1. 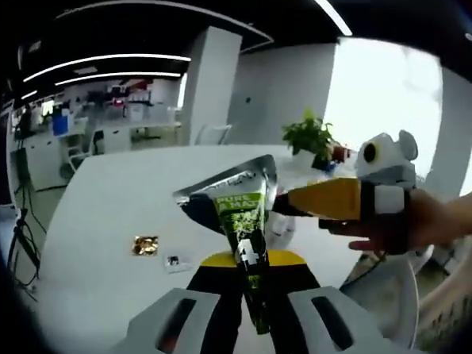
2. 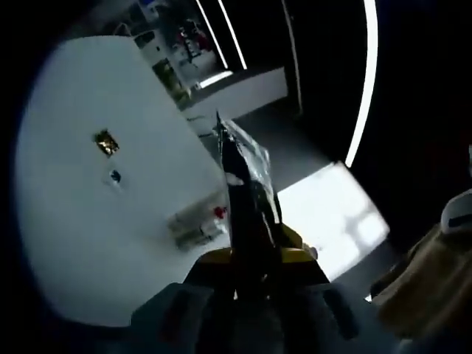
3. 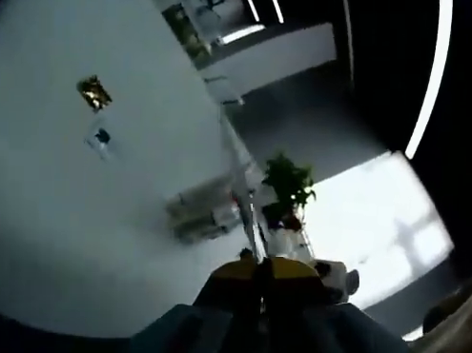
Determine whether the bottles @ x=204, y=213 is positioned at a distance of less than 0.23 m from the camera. Nope.
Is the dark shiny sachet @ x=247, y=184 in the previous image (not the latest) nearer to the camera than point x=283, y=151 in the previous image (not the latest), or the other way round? The dark shiny sachet @ x=247, y=184 in the previous image (not the latest).
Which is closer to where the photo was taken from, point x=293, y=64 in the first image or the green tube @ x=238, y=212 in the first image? The green tube @ x=238, y=212 in the first image.
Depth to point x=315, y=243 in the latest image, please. 2.25 m.
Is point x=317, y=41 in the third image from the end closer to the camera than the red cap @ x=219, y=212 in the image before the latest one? Nope.
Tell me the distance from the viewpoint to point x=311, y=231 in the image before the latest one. 2.29 m.
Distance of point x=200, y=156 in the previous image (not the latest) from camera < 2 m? Yep.
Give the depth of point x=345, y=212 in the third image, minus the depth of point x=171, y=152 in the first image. 1.25 m.
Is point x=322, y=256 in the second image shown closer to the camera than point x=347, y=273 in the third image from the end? Nope.
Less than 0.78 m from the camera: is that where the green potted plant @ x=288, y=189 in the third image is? Nope.
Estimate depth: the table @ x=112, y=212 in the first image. 0.40 m.
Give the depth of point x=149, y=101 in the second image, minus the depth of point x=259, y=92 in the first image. -2.44 m.
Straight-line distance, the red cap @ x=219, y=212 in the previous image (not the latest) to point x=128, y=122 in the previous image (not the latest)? 0.38 m.
